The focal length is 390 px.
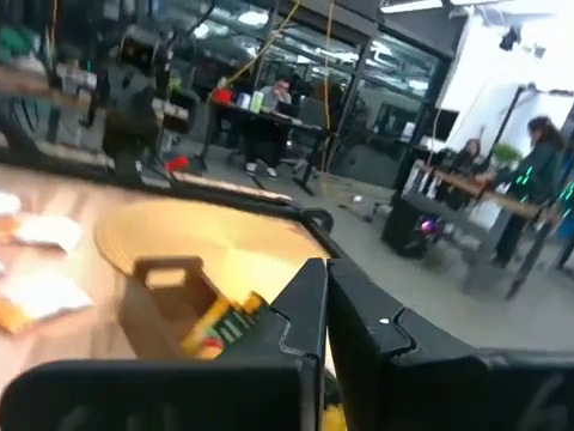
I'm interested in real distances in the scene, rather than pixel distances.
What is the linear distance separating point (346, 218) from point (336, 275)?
4070 mm

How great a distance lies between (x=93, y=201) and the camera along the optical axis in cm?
61.3

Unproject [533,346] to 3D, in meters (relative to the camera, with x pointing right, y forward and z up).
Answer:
(1.656, 2.547, -0.878)

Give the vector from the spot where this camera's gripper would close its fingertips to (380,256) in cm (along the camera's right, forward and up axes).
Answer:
(79.1, 320.5, -33.4)

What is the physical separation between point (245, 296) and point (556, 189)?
3.43 m

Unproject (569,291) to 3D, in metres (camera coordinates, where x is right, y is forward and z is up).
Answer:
(2.943, 3.939, -0.791)

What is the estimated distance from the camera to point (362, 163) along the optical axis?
16.349ft

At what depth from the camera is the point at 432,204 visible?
11.307ft

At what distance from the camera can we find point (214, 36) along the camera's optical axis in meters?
4.14

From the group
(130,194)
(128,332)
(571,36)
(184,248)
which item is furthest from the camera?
(571,36)

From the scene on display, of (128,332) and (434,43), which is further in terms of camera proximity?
(434,43)

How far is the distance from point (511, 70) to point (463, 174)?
1.77 metres

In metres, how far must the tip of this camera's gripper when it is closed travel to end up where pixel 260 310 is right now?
0.23

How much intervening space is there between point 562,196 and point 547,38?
2.06 m

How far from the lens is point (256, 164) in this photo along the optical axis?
14.911ft

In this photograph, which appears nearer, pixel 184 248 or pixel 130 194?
pixel 184 248

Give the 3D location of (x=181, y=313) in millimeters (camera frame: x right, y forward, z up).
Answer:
(-109, 402, -100)

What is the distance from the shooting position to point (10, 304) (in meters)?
0.34

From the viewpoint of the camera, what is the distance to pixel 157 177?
74.7cm

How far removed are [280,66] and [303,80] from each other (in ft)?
1.02

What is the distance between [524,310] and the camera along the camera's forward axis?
3.10m

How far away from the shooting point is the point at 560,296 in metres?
3.70

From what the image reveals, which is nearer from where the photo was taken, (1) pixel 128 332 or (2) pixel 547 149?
(1) pixel 128 332

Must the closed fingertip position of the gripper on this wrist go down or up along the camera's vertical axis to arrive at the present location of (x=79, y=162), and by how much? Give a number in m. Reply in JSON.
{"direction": "up", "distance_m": 0.114}

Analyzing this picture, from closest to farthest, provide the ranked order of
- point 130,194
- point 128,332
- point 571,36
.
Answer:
point 128,332 < point 130,194 < point 571,36

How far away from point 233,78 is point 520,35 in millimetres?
3203

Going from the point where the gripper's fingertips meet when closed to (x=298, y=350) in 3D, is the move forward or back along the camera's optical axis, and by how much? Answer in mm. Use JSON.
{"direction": "back", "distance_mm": 49}
